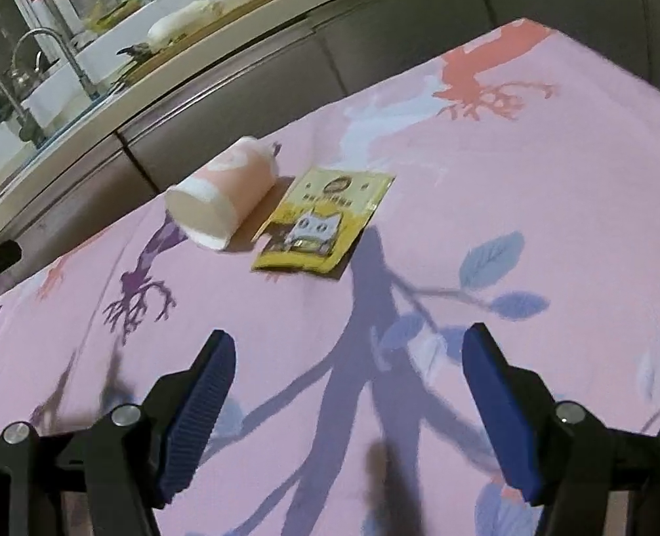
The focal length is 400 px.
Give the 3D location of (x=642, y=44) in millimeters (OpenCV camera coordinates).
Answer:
(462, -319, 391)

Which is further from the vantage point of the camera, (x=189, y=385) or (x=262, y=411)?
(x=262, y=411)

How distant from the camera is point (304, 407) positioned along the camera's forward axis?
0.197 m

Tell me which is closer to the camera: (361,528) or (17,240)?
(361,528)

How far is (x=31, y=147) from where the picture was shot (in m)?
0.846

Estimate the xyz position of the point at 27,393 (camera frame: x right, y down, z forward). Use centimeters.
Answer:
(-32.7, 14.3, 33.0)

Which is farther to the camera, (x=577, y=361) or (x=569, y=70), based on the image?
(x=569, y=70)

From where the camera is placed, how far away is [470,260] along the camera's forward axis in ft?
0.684

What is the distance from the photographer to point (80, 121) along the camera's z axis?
57.6 cm

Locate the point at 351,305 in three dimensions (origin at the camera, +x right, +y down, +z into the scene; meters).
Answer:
(0.012, 0.021, 0.227)

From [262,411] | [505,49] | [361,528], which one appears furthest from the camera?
[505,49]

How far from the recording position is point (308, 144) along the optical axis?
0.387 m

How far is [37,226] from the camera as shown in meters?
0.600

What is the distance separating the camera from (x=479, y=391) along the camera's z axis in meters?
0.102

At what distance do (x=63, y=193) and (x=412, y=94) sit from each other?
60.1 cm

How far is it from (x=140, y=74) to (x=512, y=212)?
25.41 inches

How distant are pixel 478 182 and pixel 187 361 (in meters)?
0.227

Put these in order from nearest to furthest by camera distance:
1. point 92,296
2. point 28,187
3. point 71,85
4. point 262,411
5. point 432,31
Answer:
point 262,411 < point 92,296 < point 28,187 < point 432,31 < point 71,85

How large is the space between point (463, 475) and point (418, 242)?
137mm

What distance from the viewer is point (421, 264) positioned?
22.3cm

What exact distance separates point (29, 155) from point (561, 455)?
1.268 meters

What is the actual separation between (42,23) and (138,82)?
28.23 inches

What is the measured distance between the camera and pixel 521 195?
221 millimetres
